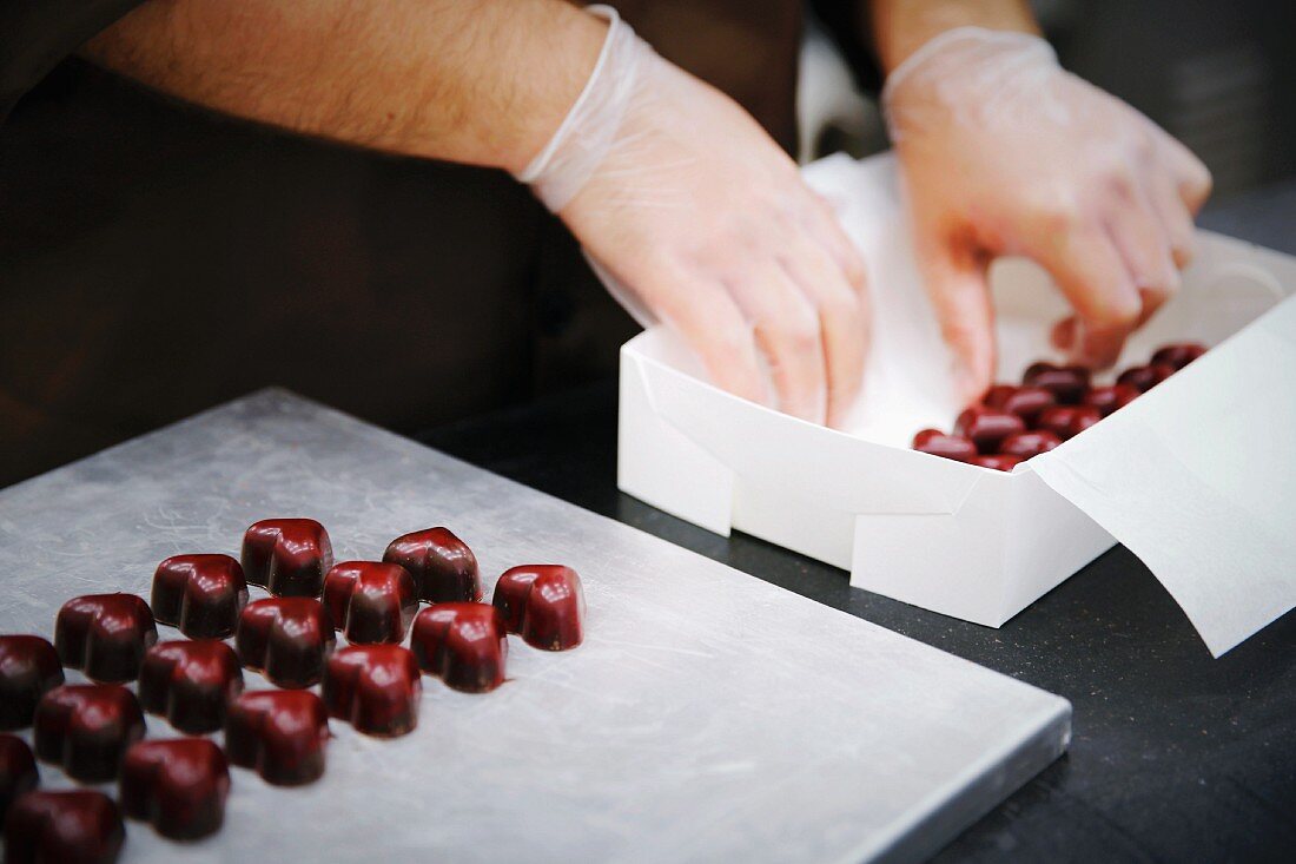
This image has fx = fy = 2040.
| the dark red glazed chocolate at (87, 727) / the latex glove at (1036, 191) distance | 0.396 m |
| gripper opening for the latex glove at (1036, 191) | 0.102 m |
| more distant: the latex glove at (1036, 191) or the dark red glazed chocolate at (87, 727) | the latex glove |
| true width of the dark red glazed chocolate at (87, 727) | 0.027 m |
